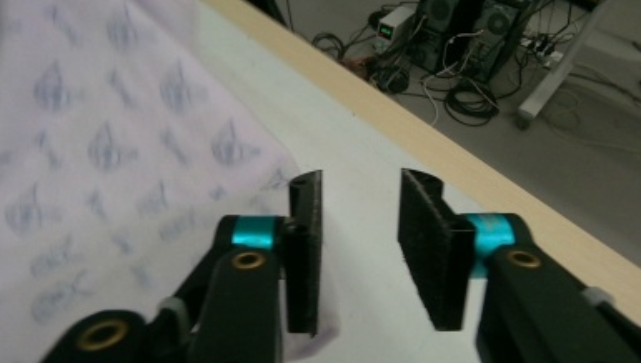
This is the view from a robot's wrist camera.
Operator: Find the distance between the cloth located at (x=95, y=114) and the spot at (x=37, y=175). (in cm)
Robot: 7.4
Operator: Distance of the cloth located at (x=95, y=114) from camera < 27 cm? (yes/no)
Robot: No.
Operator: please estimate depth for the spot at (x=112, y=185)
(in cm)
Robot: 30.4
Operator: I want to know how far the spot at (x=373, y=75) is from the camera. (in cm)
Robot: 152.5
